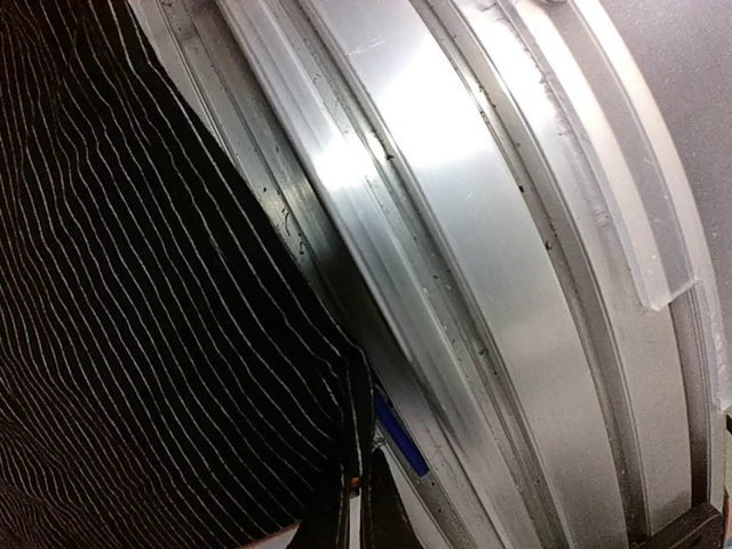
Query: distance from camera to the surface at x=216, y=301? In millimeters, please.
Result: Close to 97 millimeters.
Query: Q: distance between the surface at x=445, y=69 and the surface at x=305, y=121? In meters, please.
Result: approx 0.034 meters
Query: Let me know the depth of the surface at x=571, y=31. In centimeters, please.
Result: The camera is 7.1 centimeters from the surface at x=571, y=31.
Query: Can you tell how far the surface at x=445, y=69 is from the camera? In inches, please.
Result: Looks like 3.1 inches.
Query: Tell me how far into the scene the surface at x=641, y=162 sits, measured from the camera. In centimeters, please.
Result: It's 7.5 centimeters away.
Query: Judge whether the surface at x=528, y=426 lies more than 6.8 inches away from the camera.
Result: no
